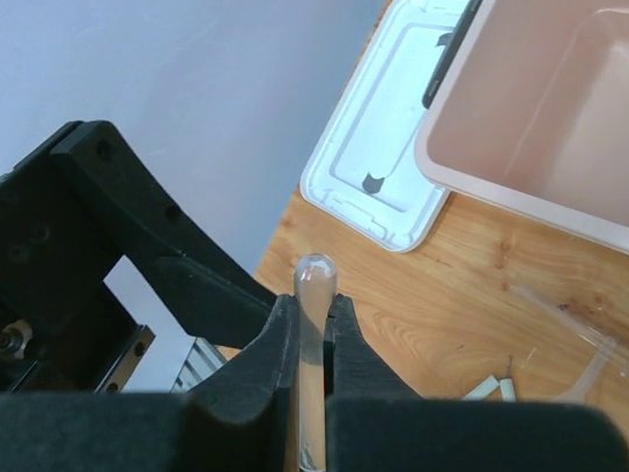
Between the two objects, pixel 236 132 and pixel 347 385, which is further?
pixel 236 132

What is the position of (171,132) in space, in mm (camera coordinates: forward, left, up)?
(621, 174, 127)

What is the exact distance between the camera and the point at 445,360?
0.456 metres

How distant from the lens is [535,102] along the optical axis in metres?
0.410

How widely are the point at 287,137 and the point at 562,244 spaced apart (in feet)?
1.391

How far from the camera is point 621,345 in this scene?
0.357 meters

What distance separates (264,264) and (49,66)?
0.337 m

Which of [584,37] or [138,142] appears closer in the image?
[584,37]

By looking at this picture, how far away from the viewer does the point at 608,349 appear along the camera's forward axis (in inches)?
14.23

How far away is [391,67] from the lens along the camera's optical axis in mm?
621

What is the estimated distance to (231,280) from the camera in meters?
0.185

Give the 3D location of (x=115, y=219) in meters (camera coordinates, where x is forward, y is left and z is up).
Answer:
(0.179, 0.070, 0.006)

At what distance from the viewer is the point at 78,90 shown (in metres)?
0.545

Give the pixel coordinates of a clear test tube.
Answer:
[312,285]

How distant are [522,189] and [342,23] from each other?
404mm

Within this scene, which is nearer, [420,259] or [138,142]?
[420,259]

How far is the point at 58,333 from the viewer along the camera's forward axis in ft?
0.567
